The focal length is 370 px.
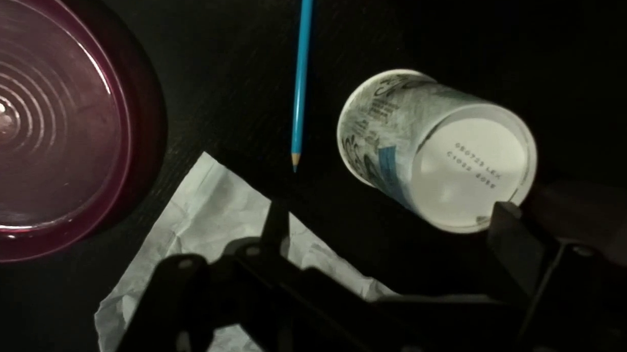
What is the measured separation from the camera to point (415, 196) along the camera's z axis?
0.548 ft

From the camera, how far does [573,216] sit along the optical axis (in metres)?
0.258

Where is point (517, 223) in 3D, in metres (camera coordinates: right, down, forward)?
(0.076, 0.018, 0.138)

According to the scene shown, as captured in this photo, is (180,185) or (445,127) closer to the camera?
(445,127)

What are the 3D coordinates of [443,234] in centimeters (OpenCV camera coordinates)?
(10.5, 4.7, 29.9)

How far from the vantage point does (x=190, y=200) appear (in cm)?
25.6

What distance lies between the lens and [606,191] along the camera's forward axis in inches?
10.22

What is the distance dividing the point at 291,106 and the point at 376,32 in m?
0.076

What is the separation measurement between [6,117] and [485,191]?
0.291 m

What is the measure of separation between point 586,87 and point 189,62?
28.6 cm

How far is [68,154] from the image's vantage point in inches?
10.00

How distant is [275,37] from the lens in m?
0.248

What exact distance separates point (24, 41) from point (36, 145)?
6.6 centimetres

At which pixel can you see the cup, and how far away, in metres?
(470, 170), 0.166 metres

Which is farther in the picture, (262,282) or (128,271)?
(128,271)

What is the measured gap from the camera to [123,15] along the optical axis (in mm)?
237

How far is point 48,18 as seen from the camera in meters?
0.228

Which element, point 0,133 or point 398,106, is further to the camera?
point 0,133
